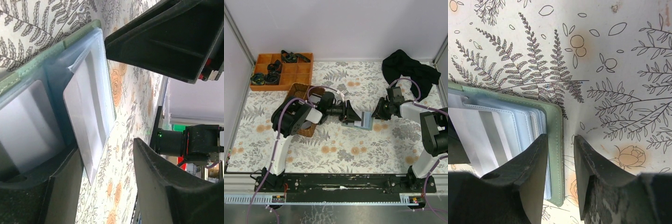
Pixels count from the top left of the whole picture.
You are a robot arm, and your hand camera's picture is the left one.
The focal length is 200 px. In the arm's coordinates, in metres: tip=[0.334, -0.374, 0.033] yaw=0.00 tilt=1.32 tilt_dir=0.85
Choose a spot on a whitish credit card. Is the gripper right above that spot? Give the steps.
Whitish credit card: at (83, 107)
Spot straight below the gripper: (96, 138)
Gap right in the image ≈ -0.026 m
Gap up in the image ≈ 0.024 m
Image right, in the arm's axes = (cos(yaw), sin(yaw)) = (cos(0.00), sin(0.00)) = (1.000, 0.000)
Image up, in the arm's axes = (-sin(yaw), cos(yaw)) = (0.000, 1.000)
Move = gap right · image right + gap up · image up = -0.026 · (1.000, 0.000) + 0.024 · (0.000, 1.000) = (-0.026, 0.024) m
Target = tip + move = (0.334, -0.374) + (-0.026, 0.024) = (0.308, -0.350) m
Distance to move = √((-0.026)² + 0.024²) = 0.035 m
Lined up (within 0.02 m)? 0.035 ≥ 0.02, so no
